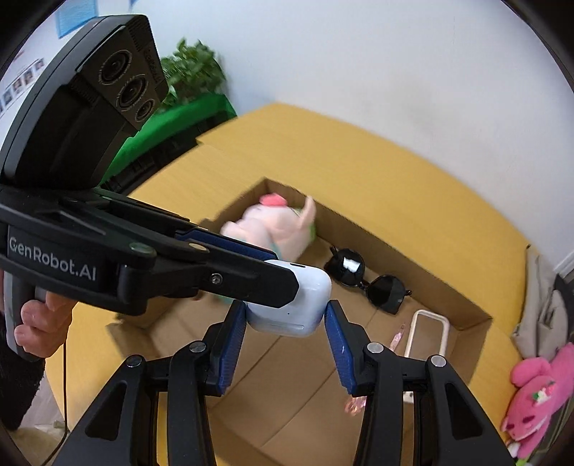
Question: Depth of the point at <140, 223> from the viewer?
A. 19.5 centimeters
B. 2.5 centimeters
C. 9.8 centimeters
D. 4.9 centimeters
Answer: C.

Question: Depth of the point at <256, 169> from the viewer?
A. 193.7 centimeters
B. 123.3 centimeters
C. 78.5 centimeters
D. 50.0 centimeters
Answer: D.

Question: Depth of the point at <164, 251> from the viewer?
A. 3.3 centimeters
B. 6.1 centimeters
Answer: B.

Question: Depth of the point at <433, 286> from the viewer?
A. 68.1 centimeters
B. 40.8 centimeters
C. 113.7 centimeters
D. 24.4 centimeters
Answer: D.

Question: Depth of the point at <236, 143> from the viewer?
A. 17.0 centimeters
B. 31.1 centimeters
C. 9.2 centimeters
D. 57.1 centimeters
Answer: D.

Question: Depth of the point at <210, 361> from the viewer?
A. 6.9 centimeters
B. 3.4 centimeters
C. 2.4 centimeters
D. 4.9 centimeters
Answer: A.

